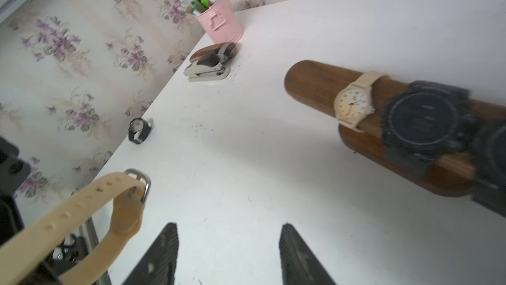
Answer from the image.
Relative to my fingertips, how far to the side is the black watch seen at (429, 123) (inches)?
5.9 in right.

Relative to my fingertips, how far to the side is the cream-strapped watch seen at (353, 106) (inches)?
4.8 in right.

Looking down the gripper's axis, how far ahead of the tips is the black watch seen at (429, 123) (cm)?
7.6 cm.

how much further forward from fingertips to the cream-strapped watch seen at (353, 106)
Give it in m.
0.123 m.

